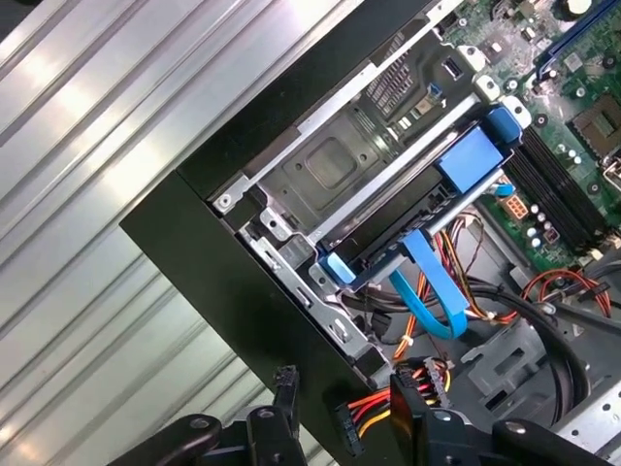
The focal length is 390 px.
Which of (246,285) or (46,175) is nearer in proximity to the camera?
(246,285)

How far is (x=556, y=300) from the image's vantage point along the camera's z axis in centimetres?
32.8

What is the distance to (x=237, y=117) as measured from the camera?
0.549ft

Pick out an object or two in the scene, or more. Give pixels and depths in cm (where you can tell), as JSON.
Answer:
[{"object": "flat blue cable", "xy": [441, 280]}, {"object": "disk", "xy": [417, 209], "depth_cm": 19.4}]

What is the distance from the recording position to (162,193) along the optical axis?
0.170m

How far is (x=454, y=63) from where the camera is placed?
19.3cm

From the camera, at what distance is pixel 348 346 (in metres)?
0.183

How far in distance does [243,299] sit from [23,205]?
11.39 inches

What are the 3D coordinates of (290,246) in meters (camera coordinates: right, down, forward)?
(-0.010, 0.004, 0.194)

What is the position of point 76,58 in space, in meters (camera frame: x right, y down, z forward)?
(-0.208, -0.159, 0.336)

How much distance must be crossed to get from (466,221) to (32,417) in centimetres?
43.5

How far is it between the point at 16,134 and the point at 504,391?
0.500 meters

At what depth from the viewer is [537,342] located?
0.986 ft

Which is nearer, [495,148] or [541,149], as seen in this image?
[495,148]

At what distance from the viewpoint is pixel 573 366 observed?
9.60 inches

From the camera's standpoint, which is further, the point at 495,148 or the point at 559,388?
the point at 559,388

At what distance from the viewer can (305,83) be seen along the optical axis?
0.167 meters

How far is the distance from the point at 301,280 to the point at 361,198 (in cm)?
5.1
